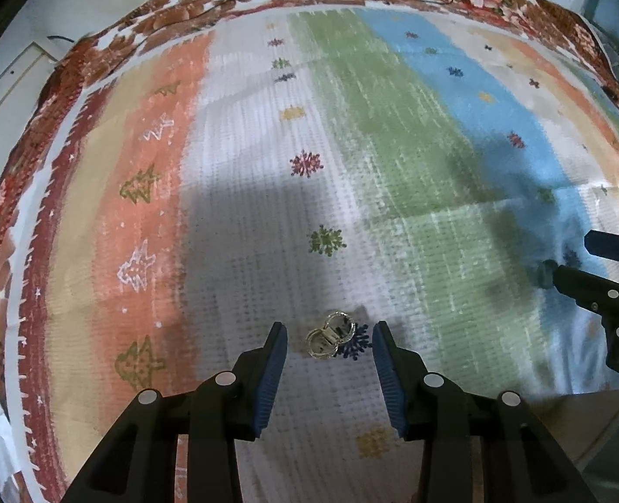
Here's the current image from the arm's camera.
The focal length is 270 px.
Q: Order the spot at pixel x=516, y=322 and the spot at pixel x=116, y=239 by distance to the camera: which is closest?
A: the spot at pixel x=516, y=322
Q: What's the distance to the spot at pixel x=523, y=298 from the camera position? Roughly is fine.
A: 13 centimetres
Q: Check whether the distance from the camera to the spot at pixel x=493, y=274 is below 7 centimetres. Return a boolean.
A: false
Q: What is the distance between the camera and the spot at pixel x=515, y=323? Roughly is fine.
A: 13 centimetres
